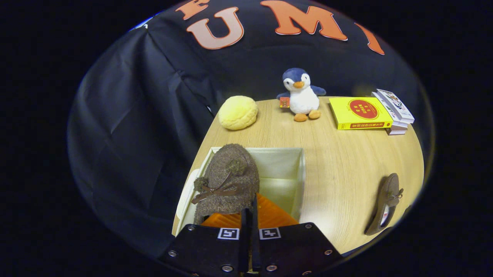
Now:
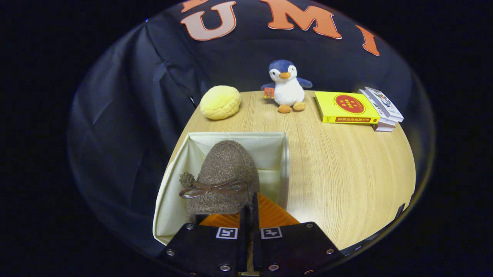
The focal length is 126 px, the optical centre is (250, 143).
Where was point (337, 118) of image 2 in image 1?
[352, 125]
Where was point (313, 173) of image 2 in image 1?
[328, 180]
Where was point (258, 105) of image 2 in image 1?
[274, 114]
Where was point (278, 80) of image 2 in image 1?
[292, 89]
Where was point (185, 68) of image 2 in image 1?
[200, 78]
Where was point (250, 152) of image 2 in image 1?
[268, 163]
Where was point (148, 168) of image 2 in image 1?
[169, 175]
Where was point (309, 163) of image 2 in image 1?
[324, 170]
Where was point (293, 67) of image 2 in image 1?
[306, 75]
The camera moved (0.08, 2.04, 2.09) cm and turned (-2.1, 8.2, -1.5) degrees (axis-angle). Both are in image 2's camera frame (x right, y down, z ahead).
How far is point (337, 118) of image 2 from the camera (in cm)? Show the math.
Match in image 1: (352, 125)
Lens distortion: too large to triangulate
Depth ≈ 35.9 cm
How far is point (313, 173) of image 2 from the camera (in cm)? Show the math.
Match in image 1: (328, 180)
Lens distortion: too large to triangulate
Depth ≈ 30.3 cm
